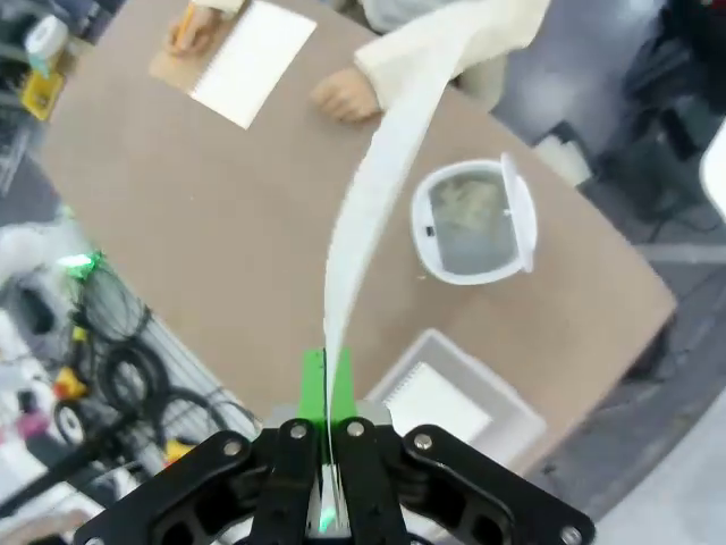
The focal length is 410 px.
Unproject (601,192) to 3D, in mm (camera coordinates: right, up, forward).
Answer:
(849, 321, 1283)

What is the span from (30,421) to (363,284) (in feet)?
3.42

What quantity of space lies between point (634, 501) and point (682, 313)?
31.16 inches

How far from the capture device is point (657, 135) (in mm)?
888

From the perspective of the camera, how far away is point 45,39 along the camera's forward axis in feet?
4.05

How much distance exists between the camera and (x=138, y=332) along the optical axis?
33.81 inches

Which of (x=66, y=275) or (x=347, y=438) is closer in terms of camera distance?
(x=347, y=438)

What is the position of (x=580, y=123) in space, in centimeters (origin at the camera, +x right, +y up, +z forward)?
(79.4, 58.4, 129.5)

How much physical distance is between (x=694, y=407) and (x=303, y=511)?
1.92 meters

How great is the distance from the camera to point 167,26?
62.5cm

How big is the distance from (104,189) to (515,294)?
75.8 cm

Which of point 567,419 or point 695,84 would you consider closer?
point 567,419

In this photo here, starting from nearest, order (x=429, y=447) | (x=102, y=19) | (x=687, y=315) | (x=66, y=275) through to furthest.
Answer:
(x=429, y=447)
(x=66, y=275)
(x=687, y=315)
(x=102, y=19)

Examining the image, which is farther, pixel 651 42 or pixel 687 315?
pixel 687 315

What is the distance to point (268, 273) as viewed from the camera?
24.74 inches

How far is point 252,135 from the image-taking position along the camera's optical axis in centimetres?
61.1

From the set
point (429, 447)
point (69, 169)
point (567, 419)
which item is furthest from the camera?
point (69, 169)

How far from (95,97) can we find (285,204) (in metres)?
0.52

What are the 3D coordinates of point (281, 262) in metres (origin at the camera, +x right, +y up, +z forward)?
(-0.125, 0.030, 0.622)

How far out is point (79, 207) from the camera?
27.56 inches

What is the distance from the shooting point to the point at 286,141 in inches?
23.67

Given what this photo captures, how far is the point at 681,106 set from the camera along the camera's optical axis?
855 millimetres

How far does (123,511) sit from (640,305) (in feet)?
2.15
